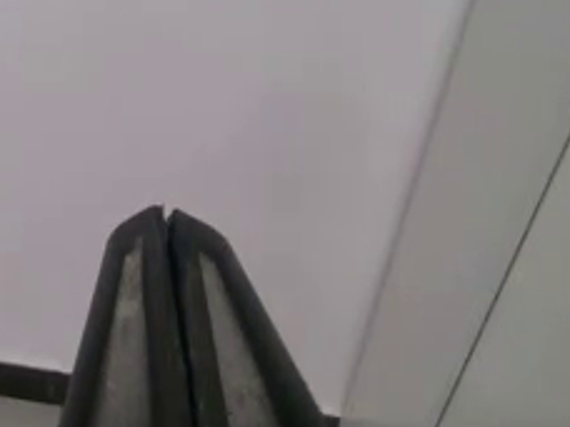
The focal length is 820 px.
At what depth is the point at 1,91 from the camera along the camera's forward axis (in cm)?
90.3

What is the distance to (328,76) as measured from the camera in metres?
0.915

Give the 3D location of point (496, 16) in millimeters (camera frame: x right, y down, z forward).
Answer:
(176, -171, 783)

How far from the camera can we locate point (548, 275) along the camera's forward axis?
0.681 m

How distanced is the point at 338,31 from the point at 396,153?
0.529ft

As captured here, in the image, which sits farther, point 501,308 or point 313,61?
point 313,61

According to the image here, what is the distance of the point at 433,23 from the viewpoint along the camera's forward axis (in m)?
0.886

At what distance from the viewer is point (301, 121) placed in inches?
37.10

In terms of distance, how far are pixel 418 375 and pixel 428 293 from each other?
0.083 metres

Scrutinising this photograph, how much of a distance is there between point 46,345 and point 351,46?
1.969 feet

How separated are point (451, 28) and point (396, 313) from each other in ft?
1.034

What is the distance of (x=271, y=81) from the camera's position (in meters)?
0.914

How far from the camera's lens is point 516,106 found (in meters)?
0.703

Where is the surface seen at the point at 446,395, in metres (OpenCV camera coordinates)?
(0.139, 0.165, 0.772)

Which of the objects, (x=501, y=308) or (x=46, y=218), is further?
(x=46, y=218)

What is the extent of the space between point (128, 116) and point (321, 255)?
0.302 meters

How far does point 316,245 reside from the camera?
3.428 ft

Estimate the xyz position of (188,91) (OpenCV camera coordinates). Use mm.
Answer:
(-111, -136, 916)

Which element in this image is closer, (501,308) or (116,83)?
(501,308)

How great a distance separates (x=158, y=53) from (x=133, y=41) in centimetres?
3.0

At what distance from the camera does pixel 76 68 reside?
89.3 cm
